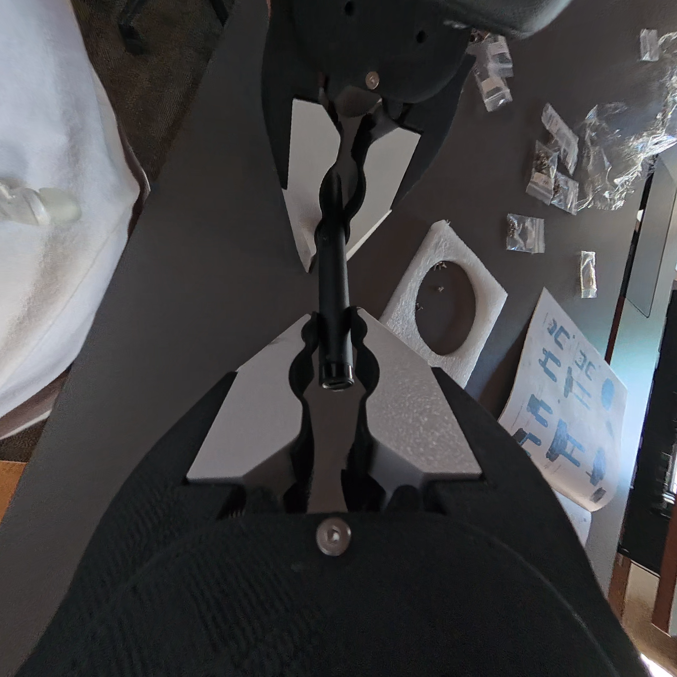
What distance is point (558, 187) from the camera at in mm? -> About 352mm from the camera.
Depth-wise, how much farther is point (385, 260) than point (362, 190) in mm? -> About 83mm.
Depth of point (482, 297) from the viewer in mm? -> It's 292mm away.
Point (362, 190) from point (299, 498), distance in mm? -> Just about 224mm.
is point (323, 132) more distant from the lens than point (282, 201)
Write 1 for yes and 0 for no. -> 0
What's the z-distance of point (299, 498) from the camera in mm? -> Approximately 222mm.
